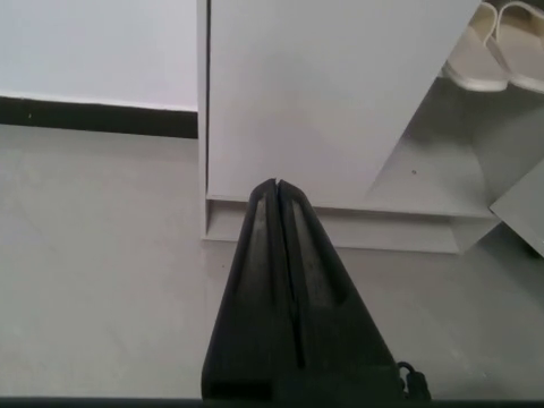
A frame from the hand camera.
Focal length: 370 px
Q: Tell me the distance from the viewpoint to the floor at [56, 261]. Answer in a sentence.
A: In this image, the depth of the floor at [56, 261] is roughly 0.503 m.
Q: Q: distance between the surface at [508, 121] and the surface at [47, 16]? Answer in a sentence.
A: The actual distance between the surface at [508, 121] and the surface at [47, 16] is close to 0.641 m.
